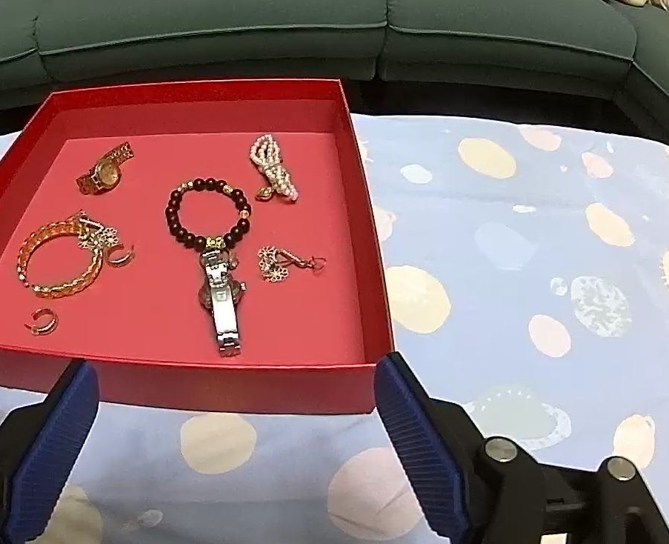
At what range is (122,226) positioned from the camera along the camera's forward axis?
277 millimetres

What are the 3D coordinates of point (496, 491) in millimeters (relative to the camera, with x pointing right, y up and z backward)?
(32, -40, -73)

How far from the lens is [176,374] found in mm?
180

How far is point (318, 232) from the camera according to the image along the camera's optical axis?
289 millimetres

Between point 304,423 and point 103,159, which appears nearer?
point 304,423

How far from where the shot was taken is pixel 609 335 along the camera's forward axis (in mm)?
256

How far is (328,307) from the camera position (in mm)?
252

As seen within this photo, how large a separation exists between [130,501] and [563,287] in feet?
0.913

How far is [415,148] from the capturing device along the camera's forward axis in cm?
35.9

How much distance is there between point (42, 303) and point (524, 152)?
1.287ft

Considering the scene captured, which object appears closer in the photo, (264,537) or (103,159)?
(264,537)

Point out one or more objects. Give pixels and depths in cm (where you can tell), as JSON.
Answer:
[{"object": "gold bangle", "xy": [59, 261]}, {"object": "dark bead bracelet", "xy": [207, 213]}, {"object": "silver watch", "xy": [226, 302], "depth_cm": 22.5}, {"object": "pearl bracelet", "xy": [274, 168]}, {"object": "shallow red box", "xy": [159, 387], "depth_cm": 18.7}, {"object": "gold watch", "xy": [105, 172], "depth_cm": 29.4}]

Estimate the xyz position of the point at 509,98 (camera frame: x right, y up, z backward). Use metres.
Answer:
(0.451, 0.409, -1.015)

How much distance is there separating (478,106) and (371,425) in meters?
0.996

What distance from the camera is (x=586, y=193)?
347 mm

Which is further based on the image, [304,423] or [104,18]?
[104,18]

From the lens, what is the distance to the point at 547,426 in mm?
215

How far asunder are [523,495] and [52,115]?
39.2 centimetres
